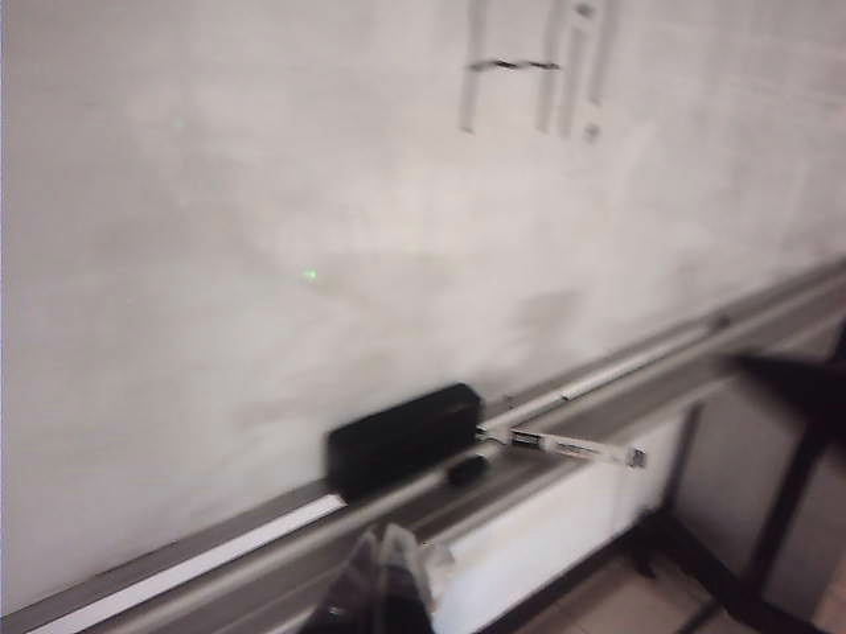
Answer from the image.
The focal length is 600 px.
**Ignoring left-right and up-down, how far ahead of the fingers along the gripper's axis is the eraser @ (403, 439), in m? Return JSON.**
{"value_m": 0.281}

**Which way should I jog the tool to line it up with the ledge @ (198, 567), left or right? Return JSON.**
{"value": "left"}

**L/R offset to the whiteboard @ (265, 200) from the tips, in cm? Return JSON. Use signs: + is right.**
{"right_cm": -8.4}

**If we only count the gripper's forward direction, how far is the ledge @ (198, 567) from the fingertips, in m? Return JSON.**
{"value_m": 0.198}

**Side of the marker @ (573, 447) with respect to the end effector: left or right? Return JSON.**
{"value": "right"}

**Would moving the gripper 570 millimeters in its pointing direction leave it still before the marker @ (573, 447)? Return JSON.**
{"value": false}

